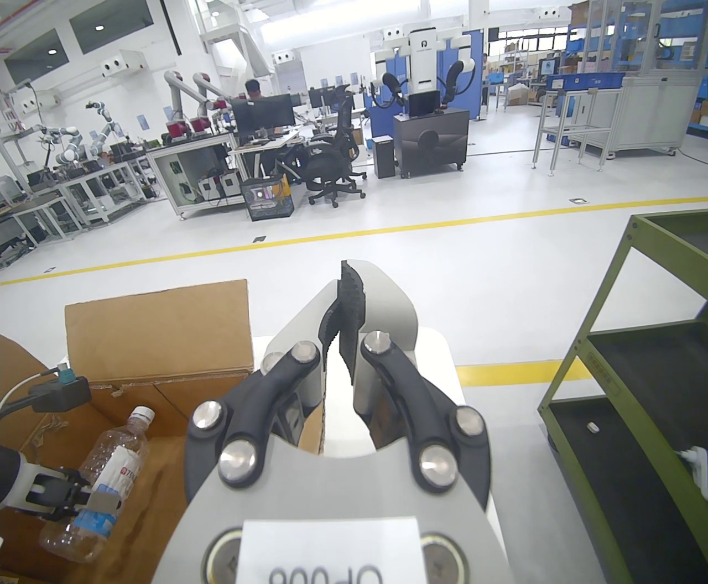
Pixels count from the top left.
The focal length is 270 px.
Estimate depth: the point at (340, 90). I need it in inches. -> Around 111.3 inches.
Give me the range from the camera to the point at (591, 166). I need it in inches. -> It's roughly 106.6 inches from the lens.
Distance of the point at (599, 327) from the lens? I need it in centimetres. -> Estimated at 114.3 centimetres.
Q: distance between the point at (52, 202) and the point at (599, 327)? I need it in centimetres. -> Around 633.6 centimetres, point to point.
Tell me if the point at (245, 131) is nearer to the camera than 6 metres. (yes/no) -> Yes.
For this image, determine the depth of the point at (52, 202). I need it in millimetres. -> That's 3780 millimetres.
